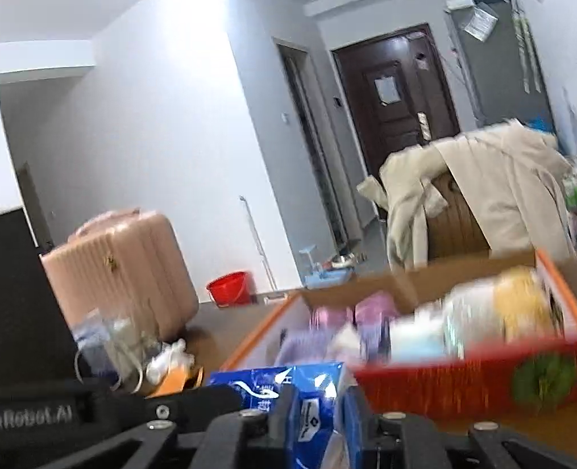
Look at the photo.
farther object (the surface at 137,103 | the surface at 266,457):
surface at 137,103
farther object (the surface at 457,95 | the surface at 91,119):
surface at 457,95
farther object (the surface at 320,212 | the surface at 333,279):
surface at 320,212
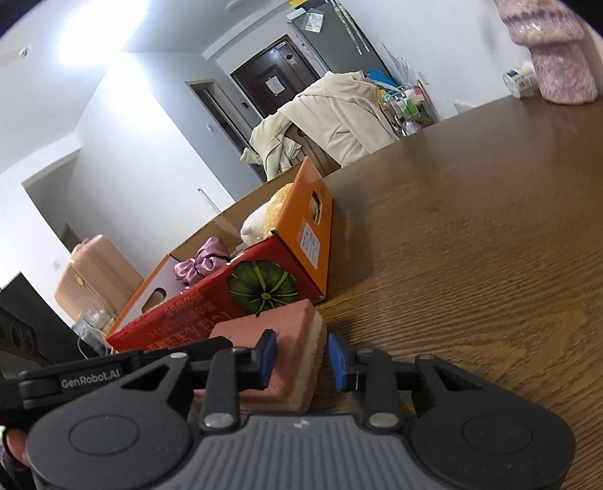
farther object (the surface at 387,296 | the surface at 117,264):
surface at 117,264
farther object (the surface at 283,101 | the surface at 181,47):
surface at 283,101
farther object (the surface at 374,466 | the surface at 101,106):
surface at 101,106
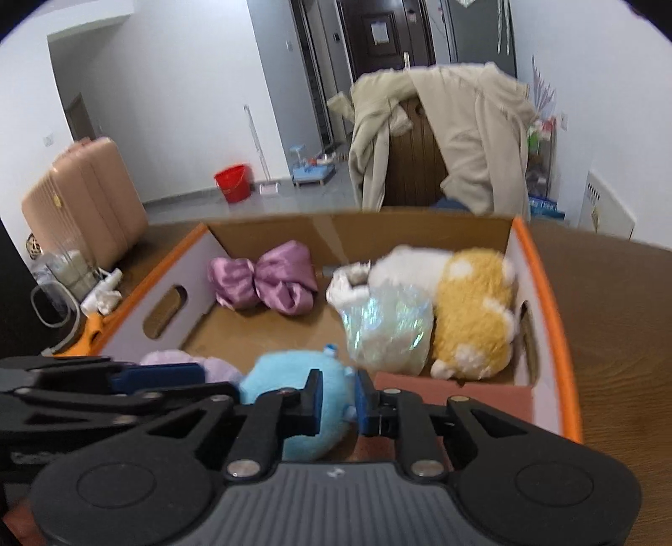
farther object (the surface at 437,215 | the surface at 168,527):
surface at 437,215
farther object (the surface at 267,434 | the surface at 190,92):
surface at 190,92
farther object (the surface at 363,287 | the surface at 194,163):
surface at 194,163
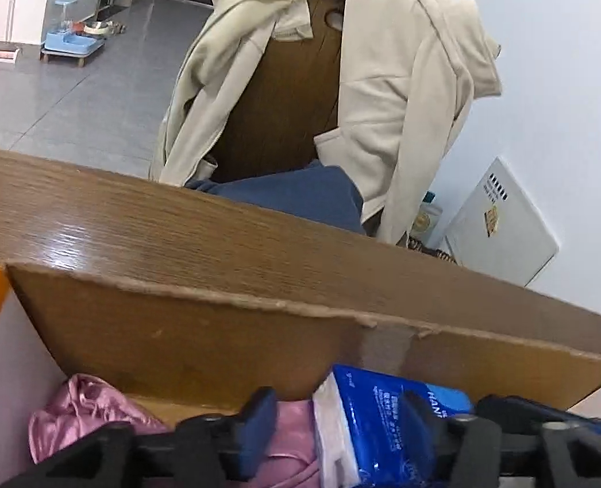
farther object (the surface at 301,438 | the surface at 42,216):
surface at 42,216
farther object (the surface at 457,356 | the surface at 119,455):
surface at 457,356
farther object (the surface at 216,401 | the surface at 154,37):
surface at 154,37
